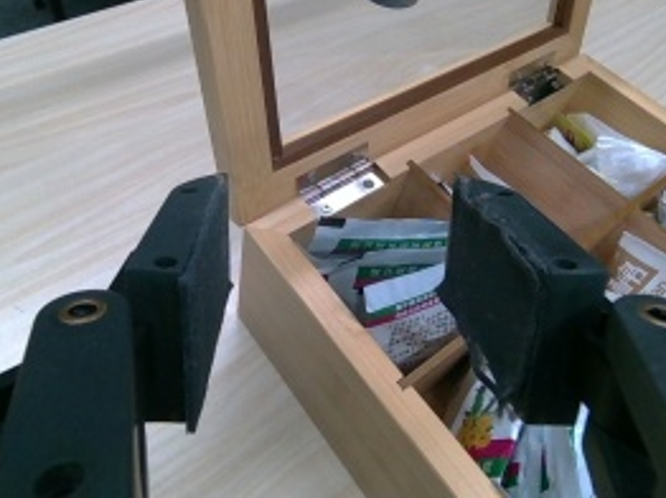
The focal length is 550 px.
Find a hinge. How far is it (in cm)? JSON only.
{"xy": [334, 186], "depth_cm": 22.8}
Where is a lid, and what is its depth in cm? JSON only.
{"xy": [364, 36], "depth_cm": 22.5}
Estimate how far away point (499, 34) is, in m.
0.273
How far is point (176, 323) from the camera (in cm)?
7.8
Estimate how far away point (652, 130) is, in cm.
28.3
